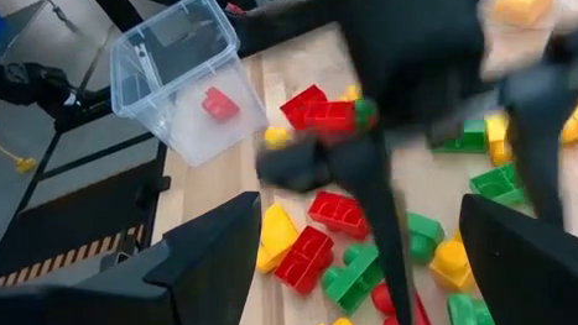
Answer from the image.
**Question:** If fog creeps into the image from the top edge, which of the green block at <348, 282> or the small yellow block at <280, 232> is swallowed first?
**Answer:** The small yellow block.

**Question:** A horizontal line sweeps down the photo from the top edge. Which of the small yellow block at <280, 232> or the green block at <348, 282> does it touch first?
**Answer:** The small yellow block.

